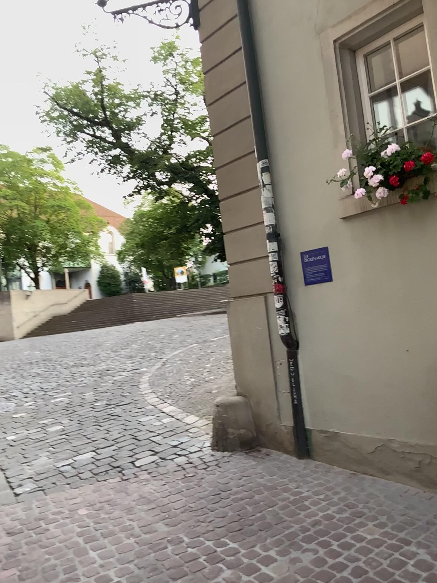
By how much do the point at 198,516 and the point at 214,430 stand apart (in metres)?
1.32

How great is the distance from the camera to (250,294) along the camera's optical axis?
446 centimetres

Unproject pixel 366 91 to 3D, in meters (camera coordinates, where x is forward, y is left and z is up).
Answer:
(3.80, -1.15, 1.56)

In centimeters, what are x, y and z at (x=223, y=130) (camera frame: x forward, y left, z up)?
(465, -4, 153)

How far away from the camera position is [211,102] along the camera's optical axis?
475 centimetres

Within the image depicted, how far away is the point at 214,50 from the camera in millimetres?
4660

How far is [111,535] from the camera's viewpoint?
304 centimetres

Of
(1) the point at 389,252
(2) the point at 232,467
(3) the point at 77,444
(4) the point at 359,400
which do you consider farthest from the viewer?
(3) the point at 77,444

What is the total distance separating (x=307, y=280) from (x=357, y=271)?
0.48 m

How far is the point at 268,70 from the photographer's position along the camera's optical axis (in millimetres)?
4121

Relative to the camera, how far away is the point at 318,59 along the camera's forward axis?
376 cm

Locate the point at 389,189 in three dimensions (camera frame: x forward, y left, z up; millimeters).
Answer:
(3281, -1148, 681)

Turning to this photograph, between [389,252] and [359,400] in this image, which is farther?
[359,400]

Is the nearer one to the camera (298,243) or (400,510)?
(400,510)

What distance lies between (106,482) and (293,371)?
1.77 m

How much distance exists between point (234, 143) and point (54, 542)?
3.45m

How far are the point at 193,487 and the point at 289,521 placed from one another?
0.90 m

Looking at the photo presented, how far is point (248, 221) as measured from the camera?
439 centimetres

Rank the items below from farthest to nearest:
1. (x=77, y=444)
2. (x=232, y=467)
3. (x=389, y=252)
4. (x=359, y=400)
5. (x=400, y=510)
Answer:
(x=77, y=444)
(x=232, y=467)
(x=359, y=400)
(x=389, y=252)
(x=400, y=510)

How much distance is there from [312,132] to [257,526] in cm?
290

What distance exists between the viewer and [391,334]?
11.3ft

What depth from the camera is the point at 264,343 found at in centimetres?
436

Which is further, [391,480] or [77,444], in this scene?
[77,444]
